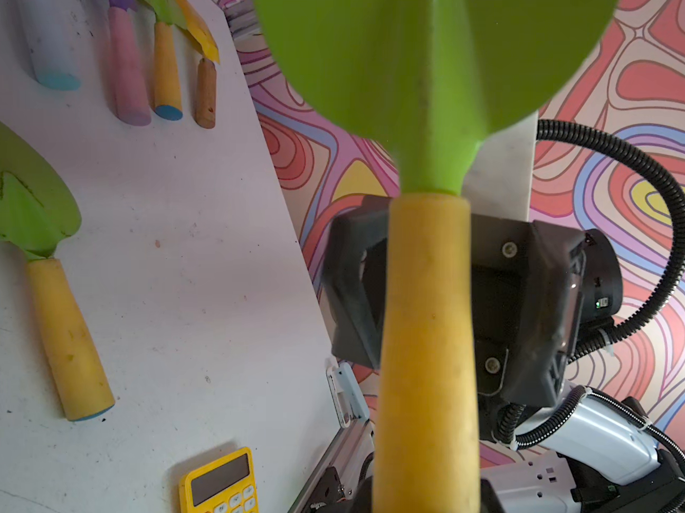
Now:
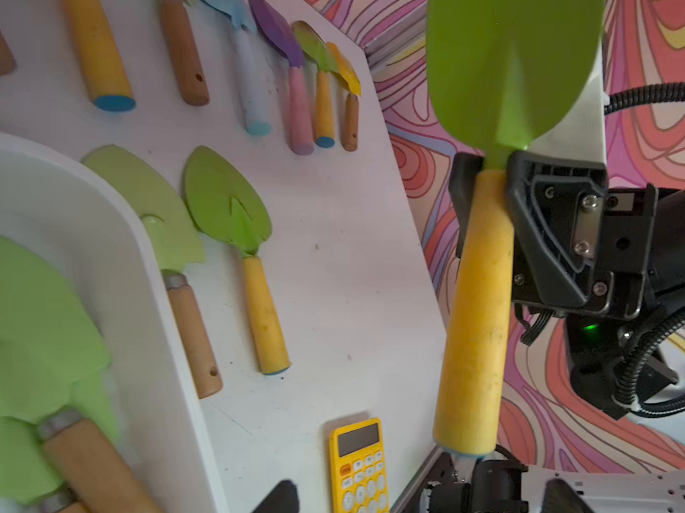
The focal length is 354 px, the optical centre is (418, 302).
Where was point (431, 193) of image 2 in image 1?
[310, 186]
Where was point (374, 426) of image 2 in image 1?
[242, 458]
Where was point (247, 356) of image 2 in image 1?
[41, 397]
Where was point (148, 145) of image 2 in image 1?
out of view
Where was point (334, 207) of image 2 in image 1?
[183, 196]
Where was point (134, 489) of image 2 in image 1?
out of view
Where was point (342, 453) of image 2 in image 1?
[198, 500]
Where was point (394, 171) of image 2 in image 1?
[265, 157]
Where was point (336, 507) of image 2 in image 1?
out of view
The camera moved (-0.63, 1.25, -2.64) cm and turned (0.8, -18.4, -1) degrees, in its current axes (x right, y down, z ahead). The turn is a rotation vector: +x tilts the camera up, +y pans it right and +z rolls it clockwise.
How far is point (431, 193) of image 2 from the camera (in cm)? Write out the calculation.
In image 1: (310, 186)
Lens distortion: small, but non-square pixels can throw off triangulation
Depth ≈ 74.3 cm
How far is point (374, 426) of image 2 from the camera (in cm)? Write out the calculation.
In image 1: (242, 458)
Lens distortion: small, but non-square pixels can throw off triangulation
Depth ≈ 41.7 cm
